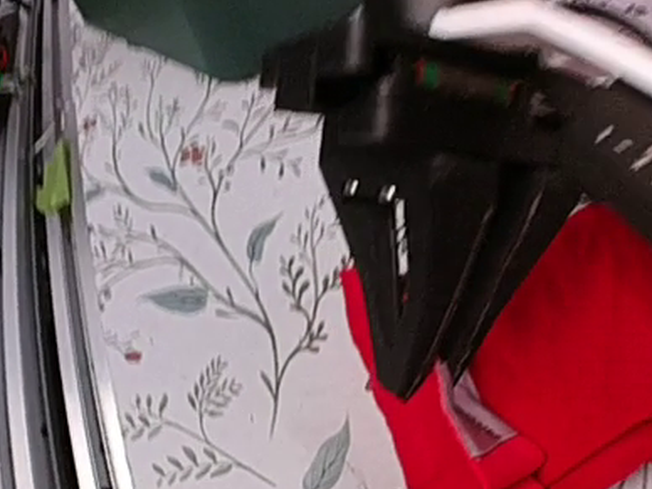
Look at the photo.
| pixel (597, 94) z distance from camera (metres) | 0.098 |
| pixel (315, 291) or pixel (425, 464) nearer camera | pixel (425, 464) |
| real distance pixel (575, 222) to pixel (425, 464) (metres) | 0.112 |
